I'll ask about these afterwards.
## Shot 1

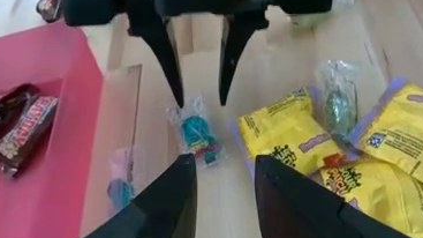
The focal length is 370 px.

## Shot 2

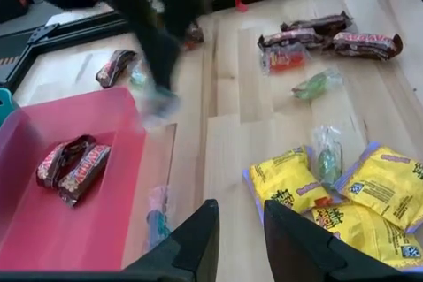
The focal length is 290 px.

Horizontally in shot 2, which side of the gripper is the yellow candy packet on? Right.
